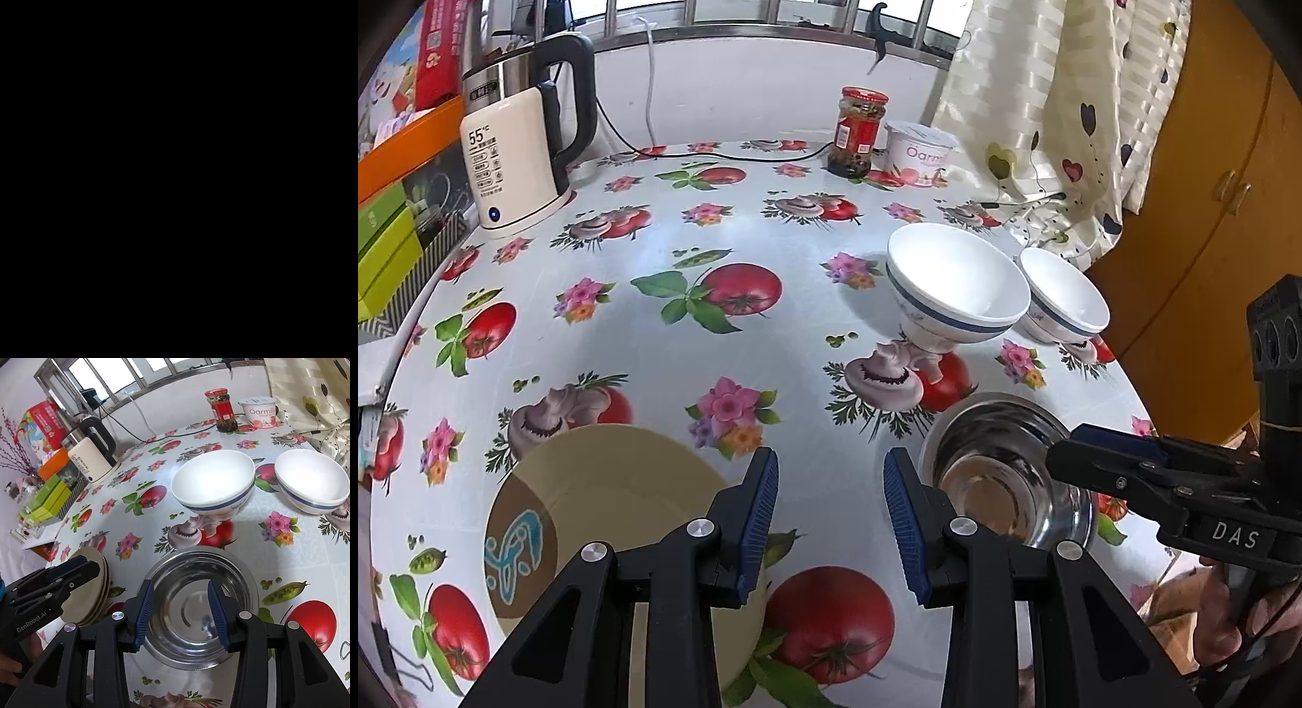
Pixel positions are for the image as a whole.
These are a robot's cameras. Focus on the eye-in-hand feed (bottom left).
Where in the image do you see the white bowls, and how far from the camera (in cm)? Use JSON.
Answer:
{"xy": [214, 481], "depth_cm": 23.4}

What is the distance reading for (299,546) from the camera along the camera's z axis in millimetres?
162

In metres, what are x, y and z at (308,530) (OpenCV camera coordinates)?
(0.175, -0.006, 0.166)

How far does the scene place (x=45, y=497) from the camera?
0.513 metres

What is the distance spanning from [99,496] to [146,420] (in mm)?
403

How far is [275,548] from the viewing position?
177mm

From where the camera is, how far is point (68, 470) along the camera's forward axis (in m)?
0.657

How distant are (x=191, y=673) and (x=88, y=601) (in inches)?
7.57

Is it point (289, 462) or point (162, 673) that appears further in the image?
point (289, 462)

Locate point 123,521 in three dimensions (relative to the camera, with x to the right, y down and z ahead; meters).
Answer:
(-0.109, -0.025, 0.339)

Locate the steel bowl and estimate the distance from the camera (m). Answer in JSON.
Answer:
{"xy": [201, 600], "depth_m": 0.181}

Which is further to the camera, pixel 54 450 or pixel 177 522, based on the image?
pixel 54 450

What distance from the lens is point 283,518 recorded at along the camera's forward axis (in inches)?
7.60

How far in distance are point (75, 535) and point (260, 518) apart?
0.451m

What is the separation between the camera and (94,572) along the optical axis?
0.159m

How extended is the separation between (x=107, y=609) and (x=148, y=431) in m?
0.703

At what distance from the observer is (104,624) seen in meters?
0.067

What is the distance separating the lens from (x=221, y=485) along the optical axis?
0.233 meters

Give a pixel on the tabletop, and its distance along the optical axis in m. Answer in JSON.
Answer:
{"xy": [314, 551], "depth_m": 0.148}

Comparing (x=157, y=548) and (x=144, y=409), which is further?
(x=144, y=409)
